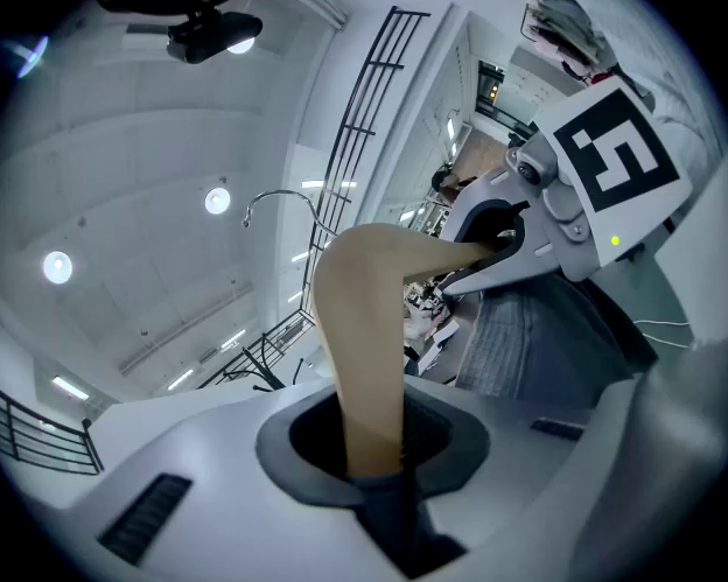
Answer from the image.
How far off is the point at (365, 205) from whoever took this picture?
~3.34 meters
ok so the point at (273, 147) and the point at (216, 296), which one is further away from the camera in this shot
the point at (216, 296)
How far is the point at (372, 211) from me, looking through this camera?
~3.34 meters
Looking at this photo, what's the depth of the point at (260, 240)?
~5.00 meters
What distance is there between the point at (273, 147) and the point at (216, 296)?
~4.79 meters
